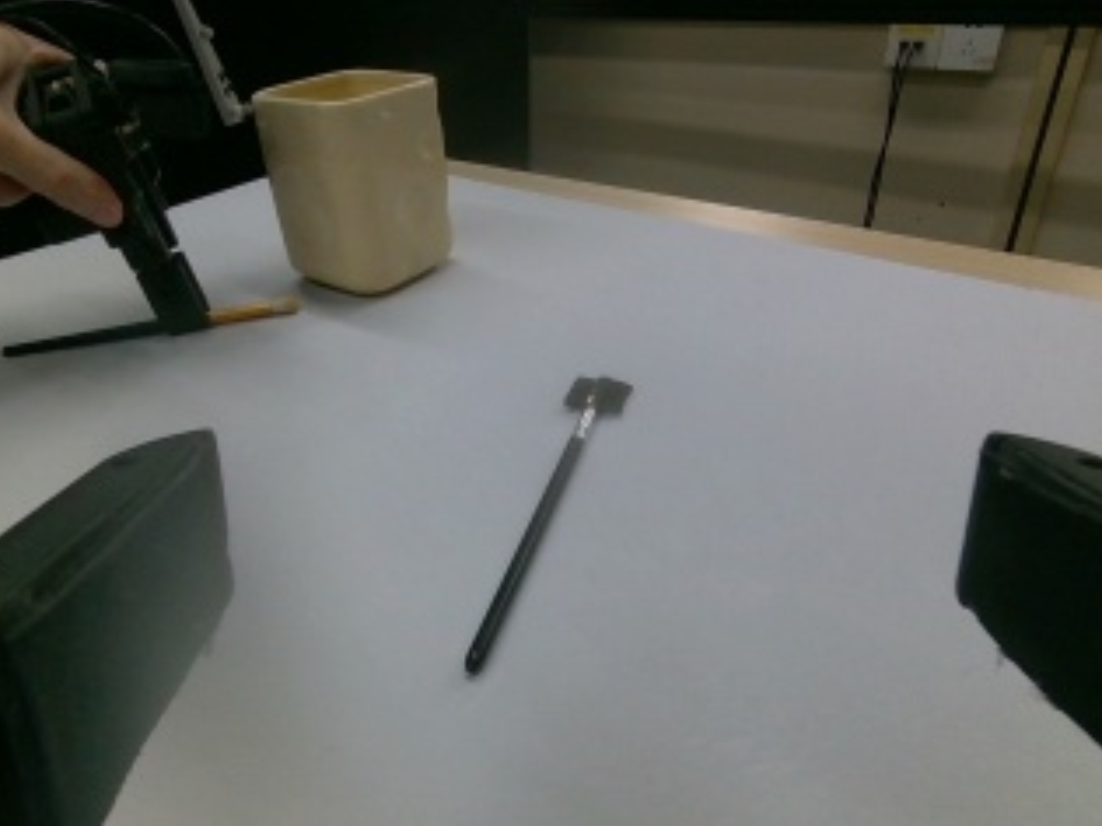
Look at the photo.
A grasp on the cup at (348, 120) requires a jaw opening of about 9.7 cm.
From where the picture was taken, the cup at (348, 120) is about 38.6 cm away.
